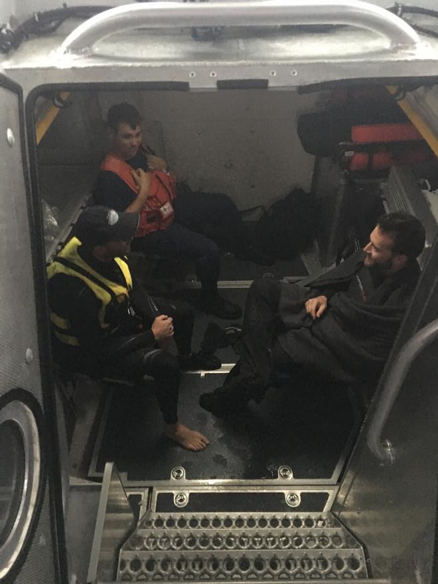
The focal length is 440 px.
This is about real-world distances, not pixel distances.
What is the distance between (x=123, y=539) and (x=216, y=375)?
941 mm

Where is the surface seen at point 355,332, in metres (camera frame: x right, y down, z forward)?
(0.59, 0.17, 1.91)

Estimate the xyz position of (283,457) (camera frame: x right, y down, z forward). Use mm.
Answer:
(307, 785, 2076)

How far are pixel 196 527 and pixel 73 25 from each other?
1878mm

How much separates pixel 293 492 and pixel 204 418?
1.80 ft

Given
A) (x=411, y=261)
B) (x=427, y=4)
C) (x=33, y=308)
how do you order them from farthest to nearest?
(x=411, y=261)
(x=427, y=4)
(x=33, y=308)

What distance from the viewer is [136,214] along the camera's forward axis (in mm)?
1794

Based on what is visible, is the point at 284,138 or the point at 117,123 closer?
the point at 117,123

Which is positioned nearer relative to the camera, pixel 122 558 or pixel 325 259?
pixel 122 558

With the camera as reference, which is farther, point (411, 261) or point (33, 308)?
point (411, 261)

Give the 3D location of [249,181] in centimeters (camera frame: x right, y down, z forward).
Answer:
(23, -81, 321)

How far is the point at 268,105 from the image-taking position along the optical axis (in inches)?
113

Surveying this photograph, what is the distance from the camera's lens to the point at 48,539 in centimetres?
115

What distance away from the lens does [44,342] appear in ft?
3.79

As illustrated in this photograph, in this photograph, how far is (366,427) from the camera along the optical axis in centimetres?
145

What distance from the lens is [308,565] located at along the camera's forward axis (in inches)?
62.1

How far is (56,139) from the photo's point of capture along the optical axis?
2.67 metres

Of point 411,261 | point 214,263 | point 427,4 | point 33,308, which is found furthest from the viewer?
point 214,263

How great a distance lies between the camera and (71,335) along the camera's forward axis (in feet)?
5.83

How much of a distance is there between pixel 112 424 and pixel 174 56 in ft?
5.57

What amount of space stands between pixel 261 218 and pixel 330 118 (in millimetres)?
884

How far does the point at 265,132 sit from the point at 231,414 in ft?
6.22

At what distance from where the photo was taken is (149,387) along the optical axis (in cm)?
234
